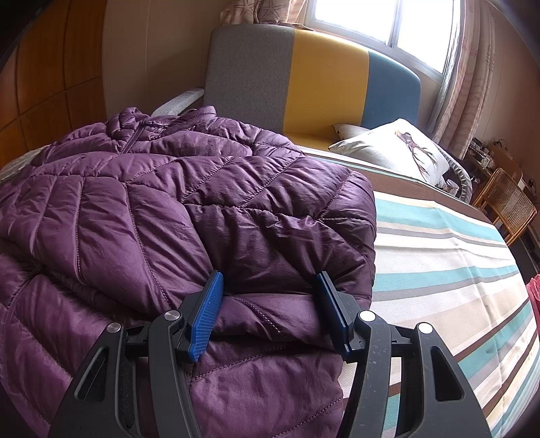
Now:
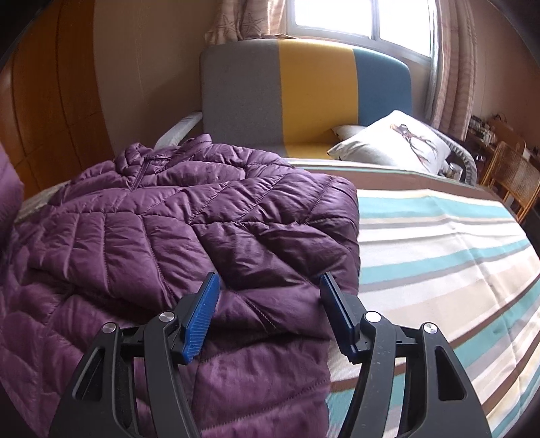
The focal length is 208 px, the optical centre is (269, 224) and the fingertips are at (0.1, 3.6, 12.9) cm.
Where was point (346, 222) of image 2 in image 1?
[365, 225]
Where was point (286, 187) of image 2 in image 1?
[300, 173]
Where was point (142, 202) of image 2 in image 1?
[128, 168]
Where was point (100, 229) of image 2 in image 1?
[76, 196]
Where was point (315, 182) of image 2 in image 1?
[332, 172]
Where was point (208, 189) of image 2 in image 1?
[207, 163]
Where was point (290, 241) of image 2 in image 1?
[302, 242]
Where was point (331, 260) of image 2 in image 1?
[345, 269]
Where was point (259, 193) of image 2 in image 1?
[267, 174]
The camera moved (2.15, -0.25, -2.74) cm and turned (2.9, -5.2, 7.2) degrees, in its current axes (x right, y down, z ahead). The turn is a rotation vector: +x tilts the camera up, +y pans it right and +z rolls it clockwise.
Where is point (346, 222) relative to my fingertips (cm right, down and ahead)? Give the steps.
In image 1: (365, 225)
Lens distortion: too large to triangulate
Depth ≈ 15.6 cm
Right of the camera ≈ 6.1 cm
Down from the camera ≈ -0.1 cm
From the fingertips = (right, down, depth) - fingertips = (6.1, -0.1, 15.6) - (0.1, 3.6, 12.9) = (6.0, -3.7, 2.7) cm
Between the fingers? no
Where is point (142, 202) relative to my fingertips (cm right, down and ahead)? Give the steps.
In image 1: (128, 168)
Lens distortion: too large to triangulate
Depth ≈ 17.7 cm
Right of the camera ≈ -12.6 cm
Down from the camera ≈ -2.1 cm
From the fingertips = (right, down, depth) - fingertips = (-12.6, -2.1, 17.7) - (0.1, 3.6, 12.9) = (-12.7, -5.7, 4.8) cm
Between the fingers? no
